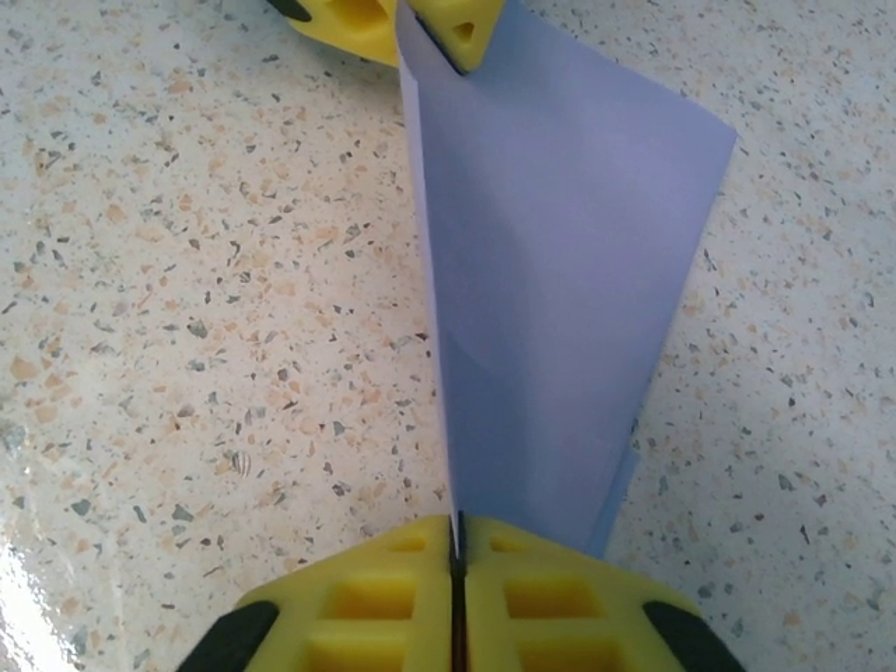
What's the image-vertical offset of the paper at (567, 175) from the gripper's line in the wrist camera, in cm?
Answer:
up: 4.7
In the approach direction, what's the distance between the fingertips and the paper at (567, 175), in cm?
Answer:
8.5
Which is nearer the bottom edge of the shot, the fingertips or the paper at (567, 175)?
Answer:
the fingertips
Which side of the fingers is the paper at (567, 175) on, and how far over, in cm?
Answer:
right: 3.0
